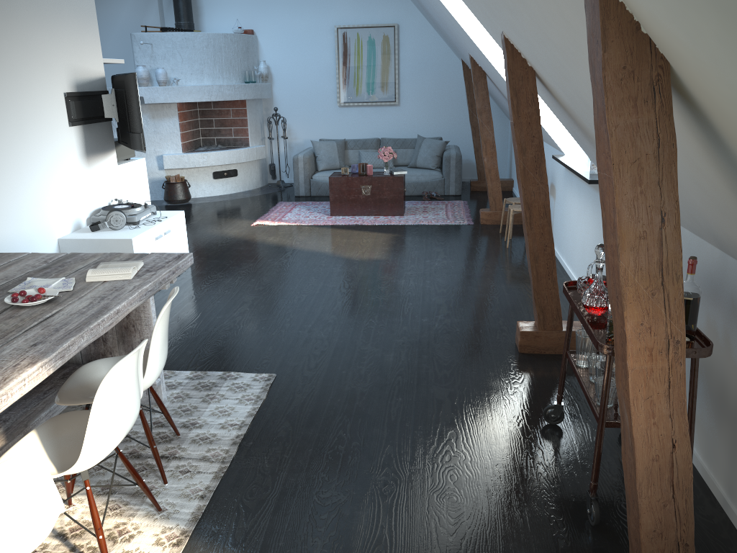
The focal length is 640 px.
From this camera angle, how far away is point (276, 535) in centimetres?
242

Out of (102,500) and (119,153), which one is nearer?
(102,500)

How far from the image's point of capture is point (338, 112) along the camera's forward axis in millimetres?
10182

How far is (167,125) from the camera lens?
9.14 m

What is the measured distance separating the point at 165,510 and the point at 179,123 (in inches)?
297

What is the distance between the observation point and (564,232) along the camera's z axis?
5.65 m

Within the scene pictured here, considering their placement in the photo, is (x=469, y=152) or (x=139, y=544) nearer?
(x=139, y=544)

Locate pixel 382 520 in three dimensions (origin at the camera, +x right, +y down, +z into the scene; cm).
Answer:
(5, 95, 248)

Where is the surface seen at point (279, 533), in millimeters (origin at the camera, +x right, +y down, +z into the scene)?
(-338, 977, 2424)

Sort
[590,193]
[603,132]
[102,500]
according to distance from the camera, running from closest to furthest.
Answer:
[603,132], [102,500], [590,193]

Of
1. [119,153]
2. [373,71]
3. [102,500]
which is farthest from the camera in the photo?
[373,71]

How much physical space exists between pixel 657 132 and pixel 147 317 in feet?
8.45

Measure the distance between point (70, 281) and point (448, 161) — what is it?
676 centimetres

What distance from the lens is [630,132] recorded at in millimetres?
1504

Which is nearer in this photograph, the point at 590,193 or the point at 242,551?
the point at 242,551

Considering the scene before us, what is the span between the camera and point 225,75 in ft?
30.7

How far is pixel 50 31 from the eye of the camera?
485 cm

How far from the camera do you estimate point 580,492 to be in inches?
103

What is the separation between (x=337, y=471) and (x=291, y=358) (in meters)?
1.24

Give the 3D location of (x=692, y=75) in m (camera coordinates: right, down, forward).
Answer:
(0.70, -0.44, 1.39)

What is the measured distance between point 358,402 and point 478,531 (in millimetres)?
1125

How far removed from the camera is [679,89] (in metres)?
1.53

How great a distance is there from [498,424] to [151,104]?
7.67m
